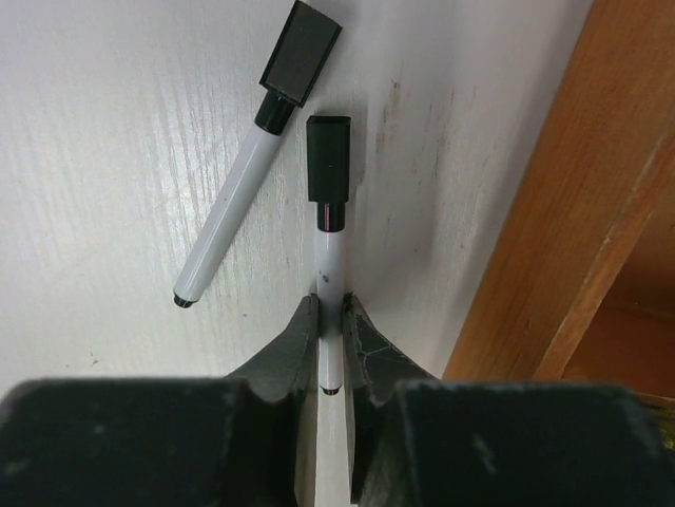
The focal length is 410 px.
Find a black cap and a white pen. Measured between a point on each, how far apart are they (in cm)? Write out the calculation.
Black cap: pixel (308, 37), depth ~ 10.2 cm
White pen: pixel (327, 131), depth ~ 11.3 cm
Offset across the image ~ 2.1 cm
Depth offset = 11.3 - 10.2 = 1.1 cm
Total distance = sqrt(offset across the image**2 + depth offset**2) = sqrt(2.1**2 + 1.1**2) = 2.4 cm
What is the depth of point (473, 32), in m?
0.110
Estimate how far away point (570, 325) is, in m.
0.093
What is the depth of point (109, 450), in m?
0.031
